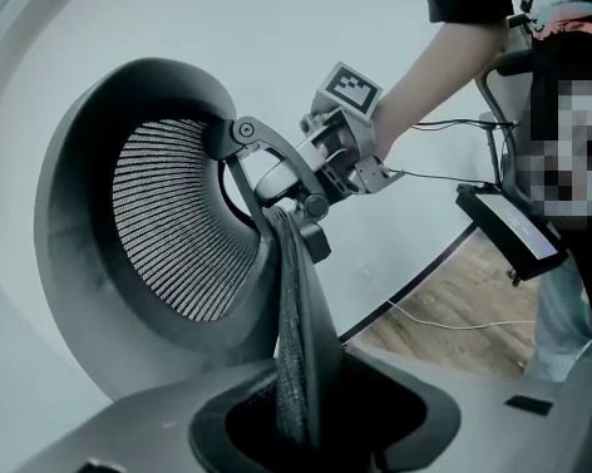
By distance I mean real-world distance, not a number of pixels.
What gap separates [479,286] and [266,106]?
1.332 m

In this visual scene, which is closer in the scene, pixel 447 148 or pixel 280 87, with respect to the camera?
pixel 280 87

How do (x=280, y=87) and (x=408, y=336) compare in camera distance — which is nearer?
(x=280, y=87)

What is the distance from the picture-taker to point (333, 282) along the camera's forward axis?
912 mm

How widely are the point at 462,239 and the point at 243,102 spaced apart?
56.27 inches

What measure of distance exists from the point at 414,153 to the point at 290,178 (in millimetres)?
909

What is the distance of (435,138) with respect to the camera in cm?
79.2

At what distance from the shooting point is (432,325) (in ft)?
2.521

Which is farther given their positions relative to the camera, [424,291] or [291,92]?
[424,291]

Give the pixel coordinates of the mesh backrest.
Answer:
(176, 221)

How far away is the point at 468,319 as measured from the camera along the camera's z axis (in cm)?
65.5

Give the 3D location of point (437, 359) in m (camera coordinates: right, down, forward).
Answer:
(0.654, 0.569, 0.626)

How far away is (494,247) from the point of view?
800 mm

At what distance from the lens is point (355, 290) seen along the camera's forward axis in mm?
948

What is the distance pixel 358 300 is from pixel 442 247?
2.112ft

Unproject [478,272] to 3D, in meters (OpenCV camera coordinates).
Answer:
(1.041, 0.184, 0.783)

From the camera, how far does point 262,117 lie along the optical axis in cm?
65.5

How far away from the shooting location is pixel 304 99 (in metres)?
0.658
